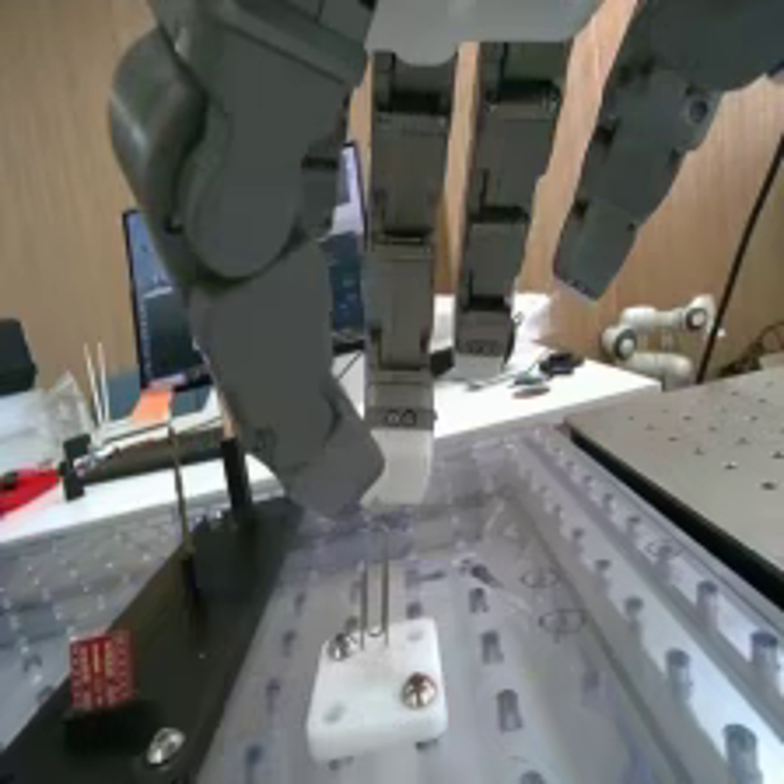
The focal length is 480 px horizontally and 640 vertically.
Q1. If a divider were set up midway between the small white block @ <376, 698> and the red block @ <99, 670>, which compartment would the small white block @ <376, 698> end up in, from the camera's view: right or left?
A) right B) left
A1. A

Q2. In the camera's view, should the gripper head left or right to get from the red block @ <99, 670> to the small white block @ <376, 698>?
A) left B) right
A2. B

